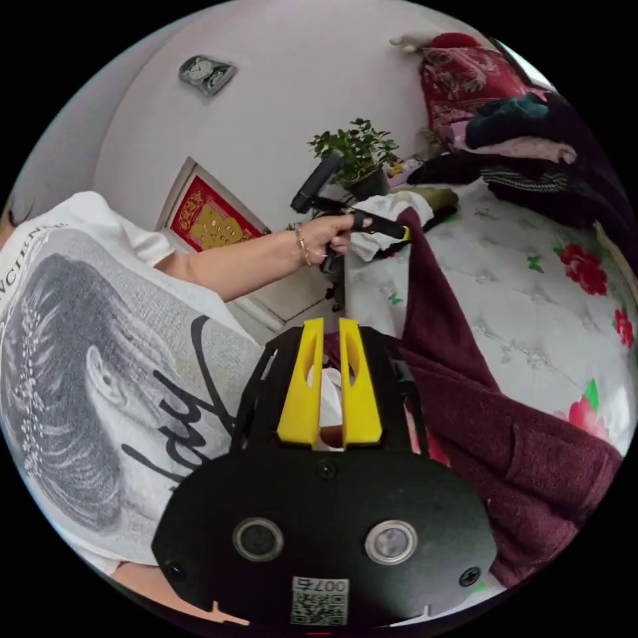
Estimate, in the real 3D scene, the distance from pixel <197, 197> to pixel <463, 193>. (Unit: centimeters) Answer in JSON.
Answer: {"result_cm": 201}
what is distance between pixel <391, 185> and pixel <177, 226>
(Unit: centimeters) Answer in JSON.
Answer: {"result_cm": 206}
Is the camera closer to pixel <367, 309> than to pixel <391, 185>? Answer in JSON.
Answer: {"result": true}
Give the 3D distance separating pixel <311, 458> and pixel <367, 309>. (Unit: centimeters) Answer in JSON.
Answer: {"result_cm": 45}
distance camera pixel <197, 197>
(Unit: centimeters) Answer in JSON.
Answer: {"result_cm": 128}
